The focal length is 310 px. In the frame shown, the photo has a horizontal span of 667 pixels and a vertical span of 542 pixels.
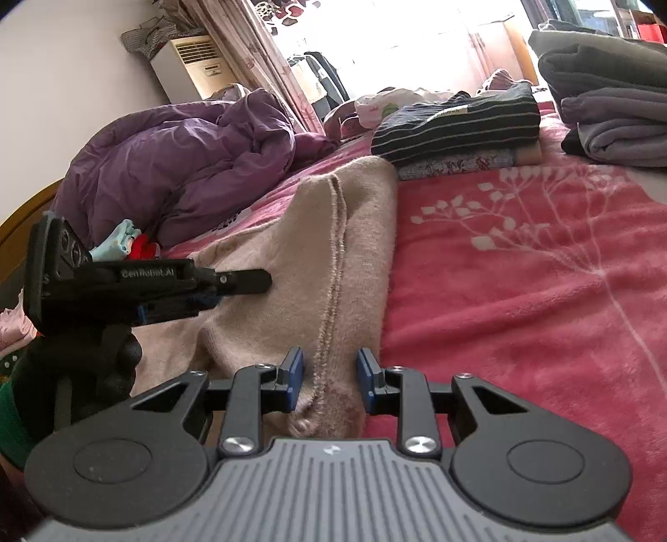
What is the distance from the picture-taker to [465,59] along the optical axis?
232.8 centimetres

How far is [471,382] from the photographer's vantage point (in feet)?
0.27

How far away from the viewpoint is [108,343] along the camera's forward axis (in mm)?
175

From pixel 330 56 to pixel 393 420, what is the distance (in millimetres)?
3504

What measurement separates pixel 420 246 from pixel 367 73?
10.801 feet

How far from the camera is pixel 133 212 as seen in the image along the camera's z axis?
70.1 centimetres

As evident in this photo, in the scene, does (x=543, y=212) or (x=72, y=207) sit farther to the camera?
(x=72, y=207)

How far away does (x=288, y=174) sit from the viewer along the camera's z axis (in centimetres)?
78.8

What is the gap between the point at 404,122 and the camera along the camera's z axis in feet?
1.09

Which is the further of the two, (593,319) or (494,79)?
(494,79)

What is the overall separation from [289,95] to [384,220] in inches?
85.11

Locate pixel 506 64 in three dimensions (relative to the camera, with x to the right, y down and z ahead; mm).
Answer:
(1790, -2218, 2191)

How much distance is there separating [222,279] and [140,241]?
20.23 inches

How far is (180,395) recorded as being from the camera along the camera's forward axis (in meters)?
0.08

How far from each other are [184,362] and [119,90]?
7.220 ft

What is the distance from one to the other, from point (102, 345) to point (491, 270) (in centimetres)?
26.8

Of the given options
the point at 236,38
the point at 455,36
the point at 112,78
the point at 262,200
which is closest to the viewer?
the point at 262,200

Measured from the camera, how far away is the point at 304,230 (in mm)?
248

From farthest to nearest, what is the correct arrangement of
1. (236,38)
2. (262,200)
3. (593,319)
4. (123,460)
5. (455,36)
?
(455,36) → (236,38) → (262,200) → (593,319) → (123,460)

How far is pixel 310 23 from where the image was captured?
8.040 feet

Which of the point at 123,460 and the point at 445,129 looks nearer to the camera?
the point at 123,460

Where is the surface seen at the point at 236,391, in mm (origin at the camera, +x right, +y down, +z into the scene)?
(-26, 31, 81)

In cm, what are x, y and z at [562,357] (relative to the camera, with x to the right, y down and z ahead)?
(11.1, 3.6, 11.5)
